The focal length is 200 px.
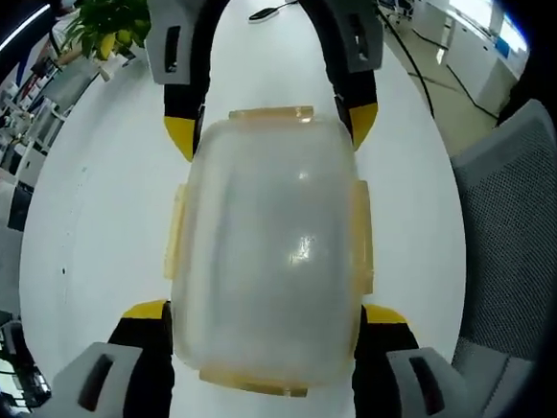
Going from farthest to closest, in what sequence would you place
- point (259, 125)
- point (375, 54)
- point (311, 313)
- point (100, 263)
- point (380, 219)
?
1. point (100, 263)
2. point (380, 219)
3. point (259, 125)
4. point (311, 313)
5. point (375, 54)

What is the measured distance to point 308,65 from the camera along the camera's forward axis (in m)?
0.261

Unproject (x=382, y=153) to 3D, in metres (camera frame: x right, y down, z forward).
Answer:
(0.114, -0.060, 0.196)

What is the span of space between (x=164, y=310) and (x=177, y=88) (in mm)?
123

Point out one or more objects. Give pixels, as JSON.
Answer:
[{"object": "latches", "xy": [359, 239]}, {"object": "chair", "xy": [509, 233]}, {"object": "container", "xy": [267, 261]}, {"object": "white table", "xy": [87, 223]}, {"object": "cable", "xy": [409, 52]}]

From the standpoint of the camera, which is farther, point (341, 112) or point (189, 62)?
point (341, 112)

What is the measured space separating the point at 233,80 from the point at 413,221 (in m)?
0.313

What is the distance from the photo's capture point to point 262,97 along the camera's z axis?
245mm

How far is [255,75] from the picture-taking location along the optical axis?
0.265 m

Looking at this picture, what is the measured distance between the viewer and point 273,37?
12.35 inches

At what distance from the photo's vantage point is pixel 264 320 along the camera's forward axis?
4.61 inches

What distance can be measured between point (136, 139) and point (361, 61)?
1.083 ft

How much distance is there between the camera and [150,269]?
0.184 m

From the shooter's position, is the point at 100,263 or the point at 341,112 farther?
the point at 100,263

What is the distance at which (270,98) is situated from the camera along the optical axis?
0.242 metres

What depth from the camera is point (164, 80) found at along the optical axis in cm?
8.0

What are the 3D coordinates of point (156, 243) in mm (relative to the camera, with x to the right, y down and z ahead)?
(-134, 39, 193)

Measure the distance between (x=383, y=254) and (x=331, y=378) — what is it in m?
0.115
